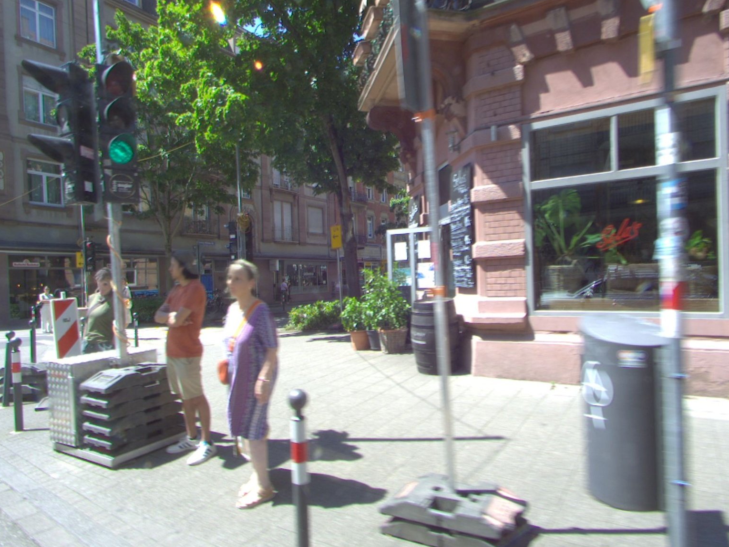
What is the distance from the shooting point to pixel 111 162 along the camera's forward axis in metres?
4.27

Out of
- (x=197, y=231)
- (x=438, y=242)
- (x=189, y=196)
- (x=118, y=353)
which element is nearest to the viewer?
(x=118, y=353)

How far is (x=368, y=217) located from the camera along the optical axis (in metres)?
44.0

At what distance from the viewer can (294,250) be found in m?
35.3

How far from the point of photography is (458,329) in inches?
257

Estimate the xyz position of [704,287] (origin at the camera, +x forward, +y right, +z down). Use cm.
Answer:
(485, 365, 14)

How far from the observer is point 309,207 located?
1464 inches

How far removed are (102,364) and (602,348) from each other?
5.17 meters

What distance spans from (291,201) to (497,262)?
3064 cm

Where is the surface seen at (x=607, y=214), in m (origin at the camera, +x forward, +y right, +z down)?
(10.12, 5.38, -1.26)

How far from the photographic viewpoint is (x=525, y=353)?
562cm

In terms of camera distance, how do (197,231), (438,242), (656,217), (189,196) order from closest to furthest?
(438,242) → (656,217) → (189,196) → (197,231)

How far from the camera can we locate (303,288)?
36478mm

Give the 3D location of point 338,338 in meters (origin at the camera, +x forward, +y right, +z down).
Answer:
(10.99, -0.59, 1.47)

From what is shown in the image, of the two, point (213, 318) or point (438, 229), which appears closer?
point (213, 318)

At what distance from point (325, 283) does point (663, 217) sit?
35291 mm

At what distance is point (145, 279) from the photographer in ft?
100

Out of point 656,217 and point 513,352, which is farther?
point 656,217

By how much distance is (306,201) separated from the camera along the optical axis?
36.6 m

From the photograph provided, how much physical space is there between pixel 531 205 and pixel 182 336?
4.69m

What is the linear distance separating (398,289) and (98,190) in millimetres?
5233

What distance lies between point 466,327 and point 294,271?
30.3 metres
